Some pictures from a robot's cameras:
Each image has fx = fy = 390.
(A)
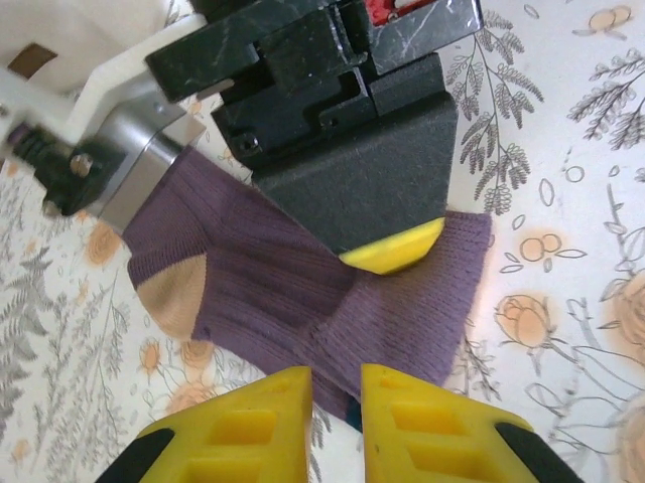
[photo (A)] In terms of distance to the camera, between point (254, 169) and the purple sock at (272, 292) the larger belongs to the purple sock at (272, 292).
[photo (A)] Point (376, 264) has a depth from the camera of 0.13m.
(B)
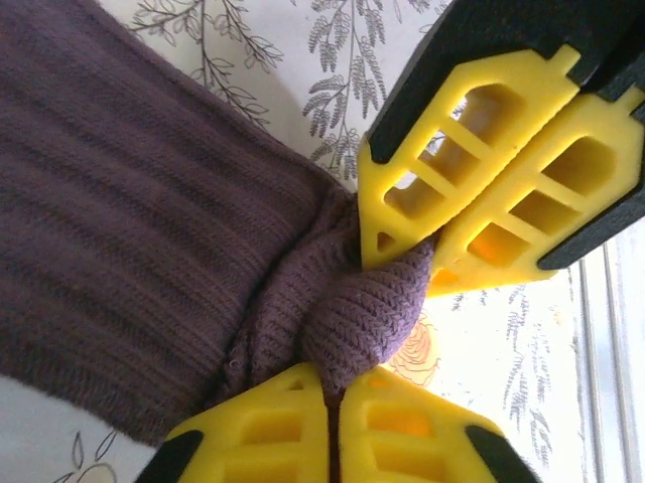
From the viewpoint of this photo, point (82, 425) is 0.08m away.
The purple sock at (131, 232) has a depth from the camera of 0.09m.
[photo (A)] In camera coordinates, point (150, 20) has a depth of 0.35m.
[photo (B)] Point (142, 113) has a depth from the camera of 0.10m.
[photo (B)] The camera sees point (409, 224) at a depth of 0.09m.
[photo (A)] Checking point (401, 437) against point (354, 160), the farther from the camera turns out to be point (354, 160).
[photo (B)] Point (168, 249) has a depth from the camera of 0.09m.
